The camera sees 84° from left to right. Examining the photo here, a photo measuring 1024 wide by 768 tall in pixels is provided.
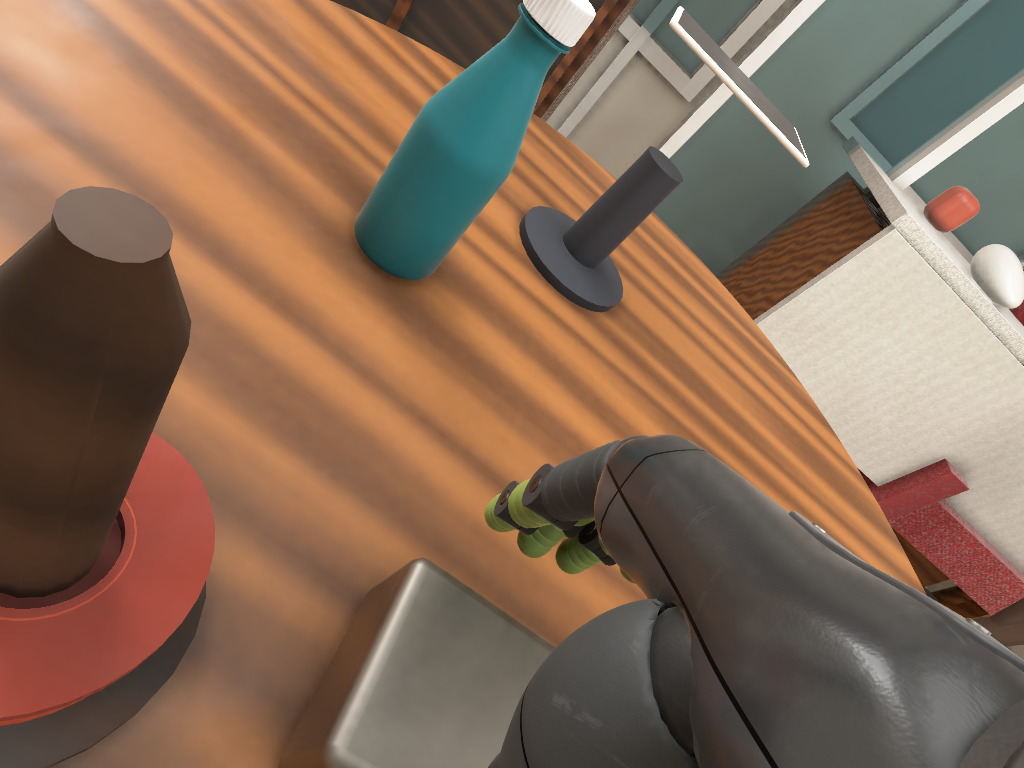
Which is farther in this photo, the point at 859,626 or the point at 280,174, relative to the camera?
the point at 280,174

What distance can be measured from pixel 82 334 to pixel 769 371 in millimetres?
670

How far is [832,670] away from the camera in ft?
0.22

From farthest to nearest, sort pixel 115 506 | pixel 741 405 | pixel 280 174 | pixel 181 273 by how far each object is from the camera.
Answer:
pixel 741 405 → pixel 280 174 → pixel 181 273 → pixel 115 506

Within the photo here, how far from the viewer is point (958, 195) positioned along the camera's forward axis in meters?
1.50

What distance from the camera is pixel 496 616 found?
20.5 cm

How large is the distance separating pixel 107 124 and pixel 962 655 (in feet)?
1.18

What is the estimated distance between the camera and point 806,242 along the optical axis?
62.47 inches

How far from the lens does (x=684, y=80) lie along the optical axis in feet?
6.16

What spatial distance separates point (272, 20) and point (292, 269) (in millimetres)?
242

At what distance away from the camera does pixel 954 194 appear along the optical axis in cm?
151.0

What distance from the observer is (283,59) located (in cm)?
39.4

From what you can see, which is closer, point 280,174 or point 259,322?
point 259,322

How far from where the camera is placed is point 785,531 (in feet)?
0.31

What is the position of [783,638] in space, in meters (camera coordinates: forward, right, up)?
(0.073, 0.035, -0.033)

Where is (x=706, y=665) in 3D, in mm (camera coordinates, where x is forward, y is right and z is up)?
(79, 27, -39)

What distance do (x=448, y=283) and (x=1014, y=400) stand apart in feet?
5.18

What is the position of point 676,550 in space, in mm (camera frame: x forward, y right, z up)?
(99, 29, -29)

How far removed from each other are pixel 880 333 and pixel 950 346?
0.15 metres

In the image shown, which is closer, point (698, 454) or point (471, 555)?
point (698, 454)

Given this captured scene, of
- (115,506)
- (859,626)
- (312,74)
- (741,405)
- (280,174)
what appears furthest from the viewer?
(741,405)

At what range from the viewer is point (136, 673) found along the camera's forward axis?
0.16m

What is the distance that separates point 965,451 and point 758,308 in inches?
24.71
